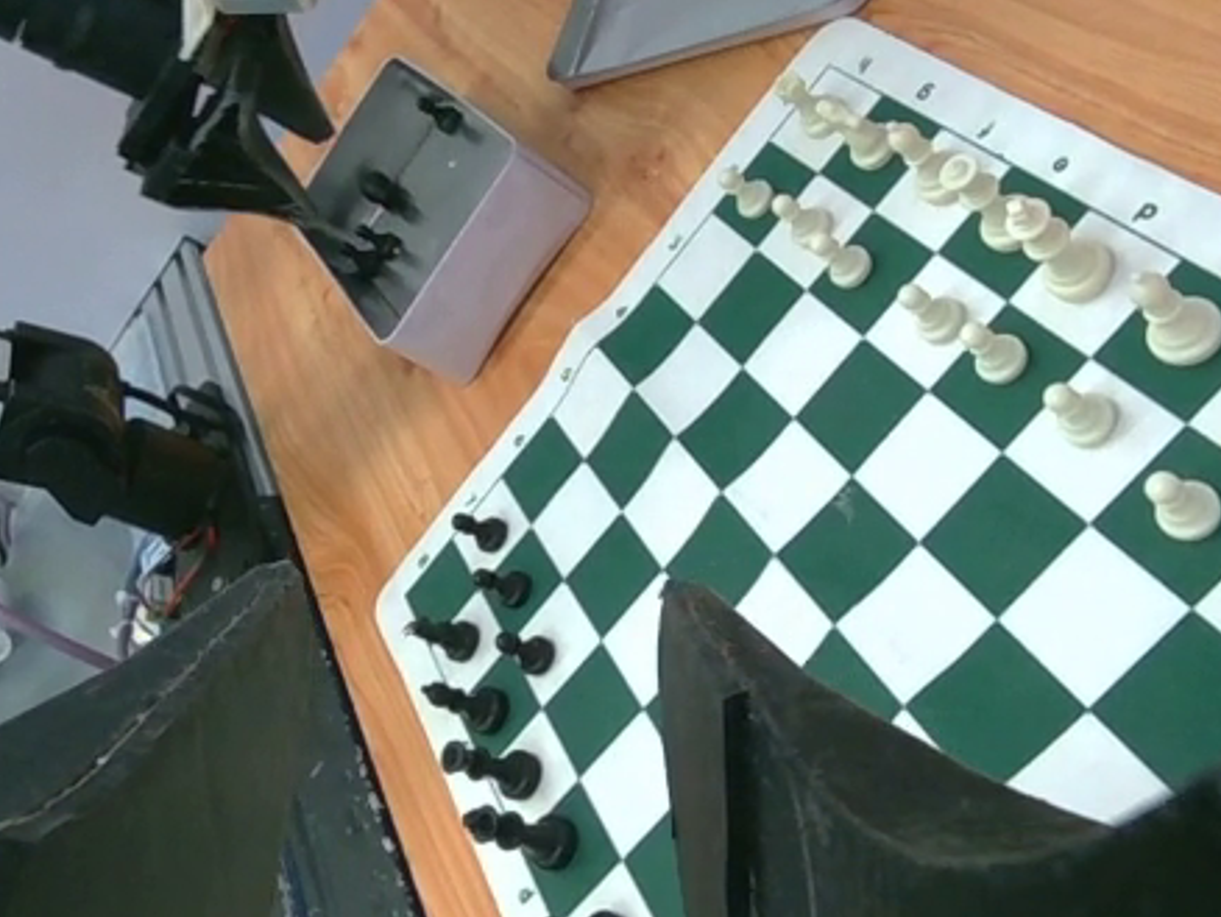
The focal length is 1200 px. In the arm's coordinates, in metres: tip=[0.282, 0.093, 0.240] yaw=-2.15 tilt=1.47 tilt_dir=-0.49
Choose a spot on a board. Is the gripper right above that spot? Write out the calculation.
Board: pixel (756, 447)
Where the gripper would land: (1142, 888)
Offset right in the image ~ -0.093 m
Offset up in the image ~ 0.170 m
Image right, in the arm's axes = (cos(yaw), sin(yaw)) = (cos(-2.15), sin(-2.15)) = (-0.547, -0.837)
Image up, in the arm's axes = (-sin(yaw), cos(yaw)) = (0.837, -0.547)
Move = offset right * image right + offset up * image up = -0.093 * (-0.547, -0.837) + 0.170 * (0.837, -0.547) = (0.193, -0.015) m
Target = tip + move = (0.282, 0.093) + (0.193, -0.015) = (0.475, 0.078) m
Distance to move = sqrt(0.193**2 + (-0.015)**2) = 0.194 m
Lined up (within 0.02 m)? 0.194 >= 0.02, so no
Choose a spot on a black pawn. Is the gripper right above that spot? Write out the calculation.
Black pawn: pixel (517, 773)
Where the gripper would land: (1142, 888)
Offset right in the image ~ -0.211 m
Offset up in the image ~ 0.075 m
Image right, in the arm's axes = (cos(yaw), sin(yaw)) = (cos(-2.15), sin(-2.15)) = (-0.547, -0.837)
Image up, in the arm's axes = (-sin(yaw), cos(yaw)) = (0.837, -0.547)
Move = offset right * image right + offset up * image up = -0.211 * (-0.547, -0.837) + 0.075 * (0.837, -0.547) = (0.178, 0.136) m
Target = tip + move = (0.282, 0.093) + (0.178, 0.136) = (0.460, 0.229) m
Distance to move = sqrt(0.178**2 + 0.136**2) = 0.224 m
Lined up (within 0.02 m)? 0.224 >= 0.02, so no
